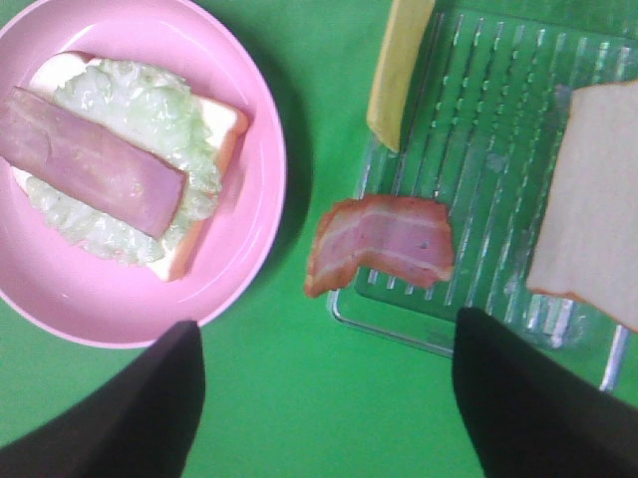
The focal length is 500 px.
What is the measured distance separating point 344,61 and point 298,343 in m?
0.170

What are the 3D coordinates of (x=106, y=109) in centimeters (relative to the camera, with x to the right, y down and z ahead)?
(-12.2, -6.5, 28.8)

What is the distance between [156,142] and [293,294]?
0.118 m

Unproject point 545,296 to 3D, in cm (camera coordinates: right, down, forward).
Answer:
(12.4, 4.1, 27.5)

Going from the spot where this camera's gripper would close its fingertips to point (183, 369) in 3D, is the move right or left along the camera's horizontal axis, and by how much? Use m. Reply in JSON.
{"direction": "left", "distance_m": 0.028}

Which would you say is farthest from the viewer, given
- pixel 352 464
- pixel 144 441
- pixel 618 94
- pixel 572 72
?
pixel 352 464

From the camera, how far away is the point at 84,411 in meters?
0.079

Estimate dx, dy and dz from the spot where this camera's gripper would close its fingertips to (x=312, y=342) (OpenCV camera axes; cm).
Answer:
(-0.4, 4.1, 18.0)

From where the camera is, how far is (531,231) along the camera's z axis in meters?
0.275

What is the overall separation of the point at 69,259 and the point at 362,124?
0.202 metres

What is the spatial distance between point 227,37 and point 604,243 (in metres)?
0.209

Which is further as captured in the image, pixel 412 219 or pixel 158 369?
pixel 412 219

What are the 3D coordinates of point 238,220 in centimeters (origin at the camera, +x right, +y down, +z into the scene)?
(-4.8, -0.1, 30.0)

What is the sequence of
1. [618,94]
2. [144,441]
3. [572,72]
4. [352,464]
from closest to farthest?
[144,441], [618,94], [572,72], [352,464]

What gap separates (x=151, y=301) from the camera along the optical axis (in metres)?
0.309

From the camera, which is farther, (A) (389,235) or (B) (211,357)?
(B) (211,357)

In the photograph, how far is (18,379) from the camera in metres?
0.336

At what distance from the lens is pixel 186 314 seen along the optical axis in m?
0.295

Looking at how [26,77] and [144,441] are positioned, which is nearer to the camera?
[144,441]

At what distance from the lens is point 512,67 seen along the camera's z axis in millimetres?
278

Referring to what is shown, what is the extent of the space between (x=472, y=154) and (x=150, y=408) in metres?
0.237

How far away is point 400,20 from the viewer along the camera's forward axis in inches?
8.62

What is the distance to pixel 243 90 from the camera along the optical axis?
0.961ft

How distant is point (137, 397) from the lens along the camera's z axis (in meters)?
0.083

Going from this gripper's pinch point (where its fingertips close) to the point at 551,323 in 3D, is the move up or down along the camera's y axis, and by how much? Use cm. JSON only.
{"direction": "down", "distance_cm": 2.5}

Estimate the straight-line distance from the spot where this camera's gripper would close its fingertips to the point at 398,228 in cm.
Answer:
17.0

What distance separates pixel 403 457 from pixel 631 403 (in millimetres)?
128
